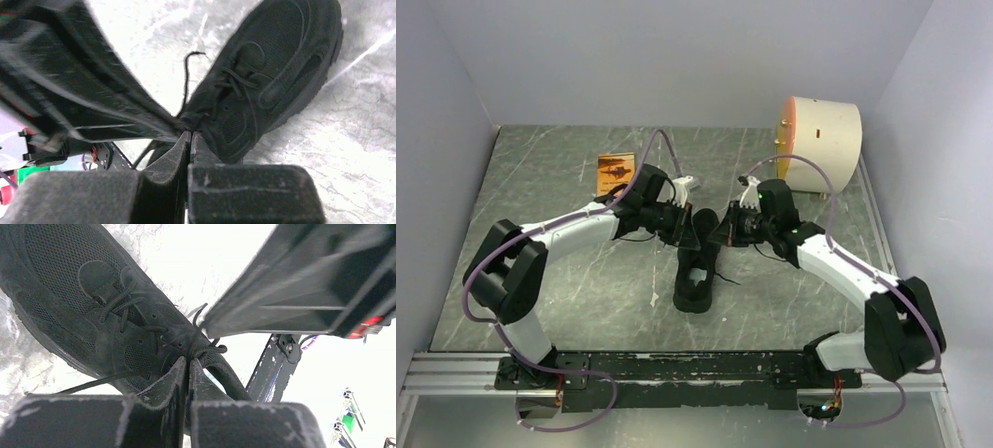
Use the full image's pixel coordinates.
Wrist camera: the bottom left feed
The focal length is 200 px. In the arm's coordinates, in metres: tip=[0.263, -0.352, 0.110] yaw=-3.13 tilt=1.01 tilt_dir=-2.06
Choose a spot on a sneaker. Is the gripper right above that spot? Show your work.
Sneaker: pixel (88, 303)
Going straight down, the gripper lands at: (137, 348)
Error right in the picture ≈ -0.061 m
Error up in the picture ≈ 0.041 m
Picture right, in the arm's axes = (cos(yaw), sin(yaw)) = (cos(-3.13), sin(-3.13)) = (-1.000, -0.012)
Picture up, in the arm's axes = (-sin(yaw), cos(yaw)) = (0.012, -1.000)
Move = error right * picture right + error up * picture up = -0.061 * (-1.000, -0.012) + 0.041 * (0.012, -1.000) = (0.061, -0.040) m
Target = tip + move = (0.263, -0.352) + (0.061, -0.040) = (0.324, -0.392) m
Distance to move = sqrt(0.061^2 + (-0.040)^2) = 0.073 m
Lined up (within 0.02 m)? 0.073 >= 0.02, so no
